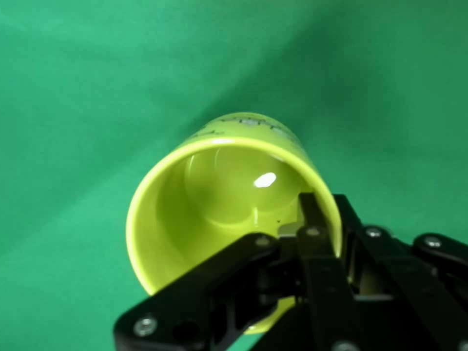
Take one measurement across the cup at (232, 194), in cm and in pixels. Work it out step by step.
True size ≈ 7.8 cm
Opposite edges: (127, 218), (319, 176)
Size in the image = √((319 − 127)² + (218 − 176)²) = 197 px
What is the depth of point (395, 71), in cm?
22.2
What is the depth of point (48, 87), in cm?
22.3
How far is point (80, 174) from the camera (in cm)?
23.6
